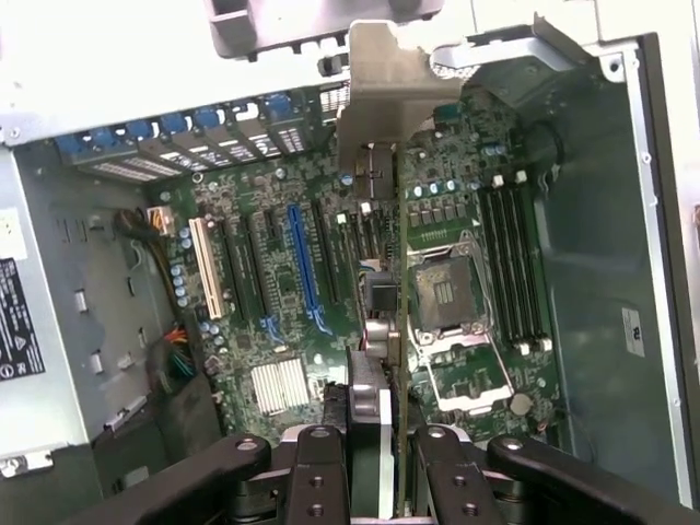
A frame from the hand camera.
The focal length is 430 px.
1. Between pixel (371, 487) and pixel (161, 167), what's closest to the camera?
Pixel (371, 487)
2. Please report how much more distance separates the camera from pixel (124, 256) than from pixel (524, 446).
21.6 centimetres
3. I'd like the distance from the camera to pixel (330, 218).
37.1 centimetres
